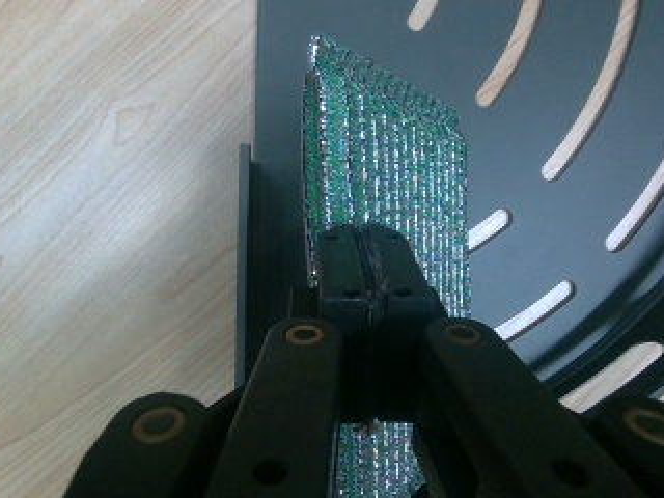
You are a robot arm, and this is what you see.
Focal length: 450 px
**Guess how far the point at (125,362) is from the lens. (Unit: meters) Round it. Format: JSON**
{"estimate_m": 0.17}

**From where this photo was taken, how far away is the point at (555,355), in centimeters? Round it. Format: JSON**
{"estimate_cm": 19}

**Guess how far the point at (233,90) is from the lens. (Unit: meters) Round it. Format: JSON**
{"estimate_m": 0.17}

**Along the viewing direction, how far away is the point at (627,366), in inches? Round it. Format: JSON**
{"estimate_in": 8}

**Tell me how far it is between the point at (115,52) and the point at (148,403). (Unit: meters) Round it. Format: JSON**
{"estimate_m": 0.16}

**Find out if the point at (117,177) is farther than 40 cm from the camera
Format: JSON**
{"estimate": false}

